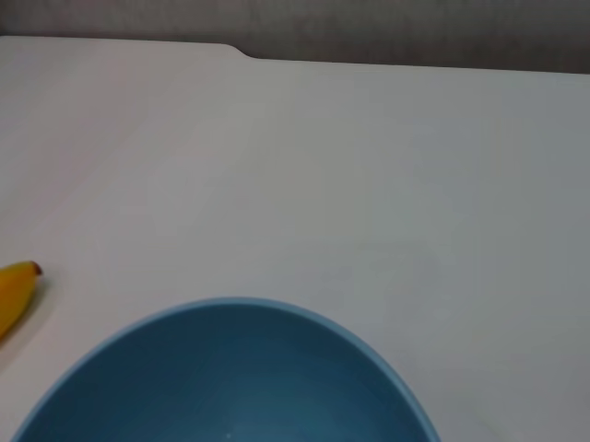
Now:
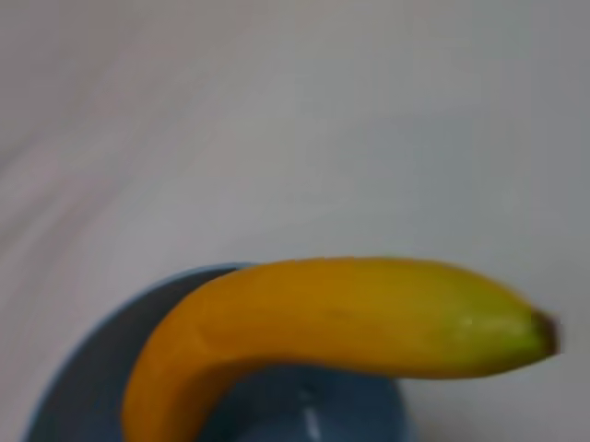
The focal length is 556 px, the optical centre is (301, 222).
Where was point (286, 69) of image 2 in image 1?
[184, 172]
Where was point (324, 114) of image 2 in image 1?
[218, 207]
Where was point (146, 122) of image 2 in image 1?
[52, 226]
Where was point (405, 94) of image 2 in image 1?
[286, 186]
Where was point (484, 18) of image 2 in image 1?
[349, 123]
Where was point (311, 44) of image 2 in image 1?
[206, 150]
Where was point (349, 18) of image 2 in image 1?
[239, 128]
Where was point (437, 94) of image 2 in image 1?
[313, 184]
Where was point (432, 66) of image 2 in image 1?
[309, 162]
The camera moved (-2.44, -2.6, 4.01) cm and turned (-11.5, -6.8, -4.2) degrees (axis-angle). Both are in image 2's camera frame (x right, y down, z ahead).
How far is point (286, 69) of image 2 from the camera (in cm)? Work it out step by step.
Match in image 1: (184, 172)
Lens distortion: small
Corrected for the turn = (184, 172) rotated by (11.5, 6.8, 4.2) degrees = (257, 51)
Shift in x = 257 - 286 = -29 px
Pixels from centre = 257 - 301 = -44 px
Depth = (focal length * move right - pixels from centre * move ahead) / shift = (556 * (-2.44) - (-44) * 4.01) / (-29) = (-1356.64 - (-176.44)) / (-29) = -1180.2 / (-29) = 40.7 cm
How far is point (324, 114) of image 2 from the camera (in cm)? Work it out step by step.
Match in image 1: (218, 207)
Lens distortion: small
Corrected for the turn = (218, 207) rotated by (11.5, 6.8, 4.2) degrees = (289, 90)
Shift in x = 289 - 324 = -35 px
Pixels from centre = 289 - 301 = -12 px
Depth = (focal length * move right - pixels from centre * move ahead) / shift = (556 * (-2.44) - (-12) * 4.01) / (-35) = (-1356.64 - (-48.12)) / (-35) = -1308.52 / (-35) = 37.4 cm
